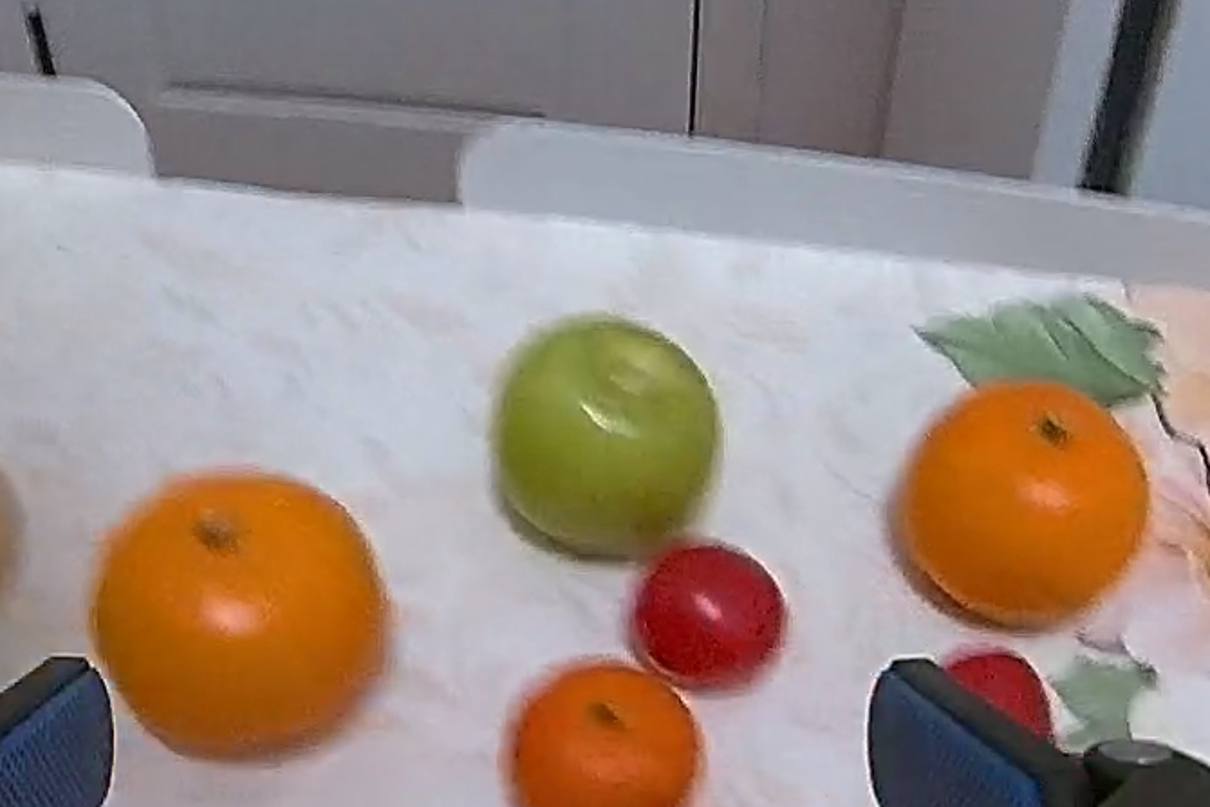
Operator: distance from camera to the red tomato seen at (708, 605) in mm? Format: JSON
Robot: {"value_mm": 273}
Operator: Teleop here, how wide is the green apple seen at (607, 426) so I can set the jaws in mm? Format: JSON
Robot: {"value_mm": 49}
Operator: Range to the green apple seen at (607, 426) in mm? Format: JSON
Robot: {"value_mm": 287}
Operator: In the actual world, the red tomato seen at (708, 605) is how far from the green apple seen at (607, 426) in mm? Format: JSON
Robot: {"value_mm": 44}
